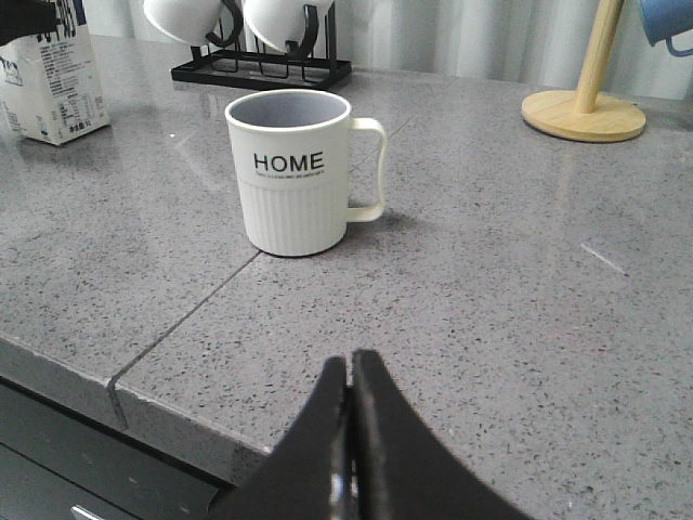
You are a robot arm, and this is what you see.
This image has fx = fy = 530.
How far does point x=177, y=156 lie from the point of view of this shot in centimeters? Tell me briefly. 53 centimetres from the camera.
How far does point x=274, y=467 lie from the point of view of this shot in centimeters? Tell me briefly. 7 centimetres from the camera.
How far does point x=391, y=256 lie from the point of view of this shot in centimeters? Tell me briefly. 38 centimetres from the camera.
